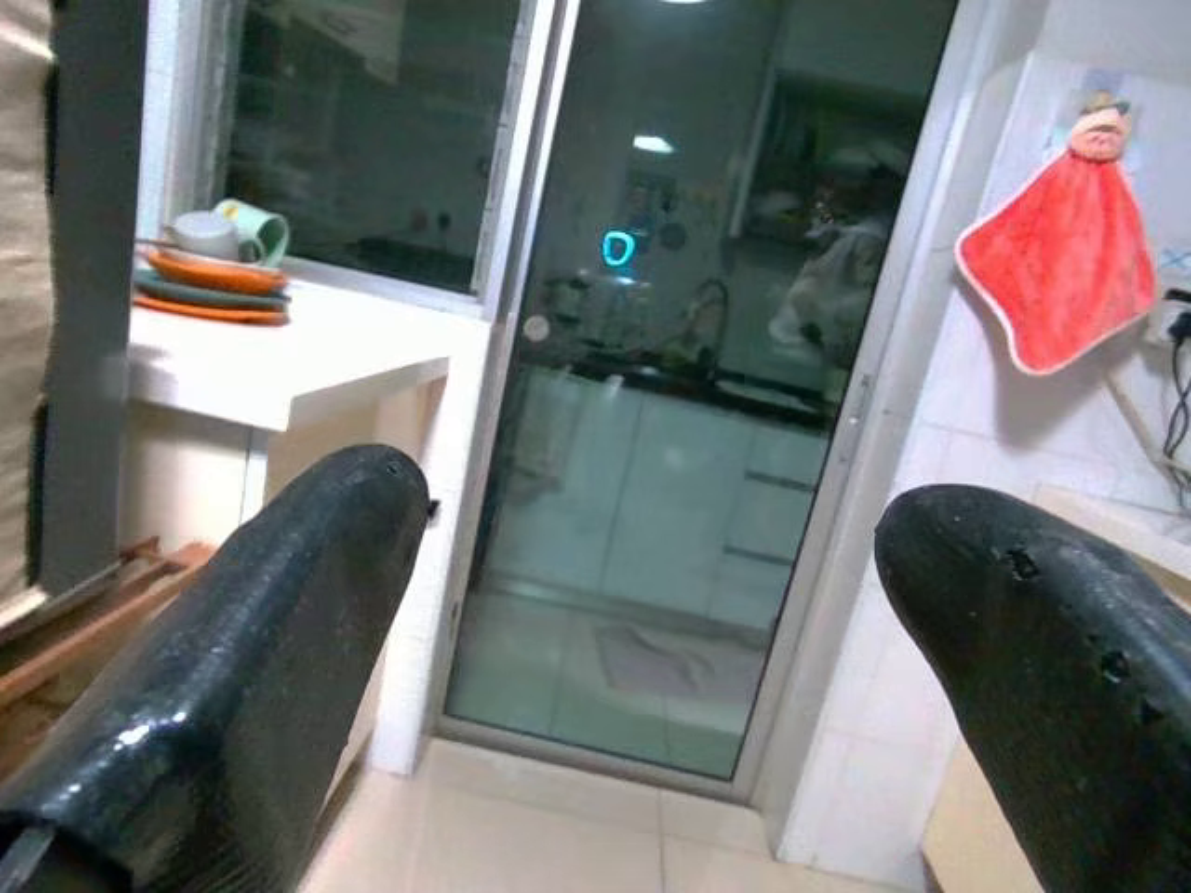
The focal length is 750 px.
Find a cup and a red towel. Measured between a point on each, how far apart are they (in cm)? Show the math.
Cup: pixel (263, 227), depth: about 95.4 cm
Red towel: pixel (1056, 261), depth: about 96.7 cm
Difference across the image: about 102.1 cm
Depth difference = 96.7 - 95.4 = 1.3 cm
Straight-line distance = sqrt(difference across the image^2 + depth difference^2) = sqrt(102.1^2 + 1.3^2) = 102.1 cm
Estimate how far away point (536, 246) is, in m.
1.20
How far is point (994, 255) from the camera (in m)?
1.00
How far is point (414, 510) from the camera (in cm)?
10.3
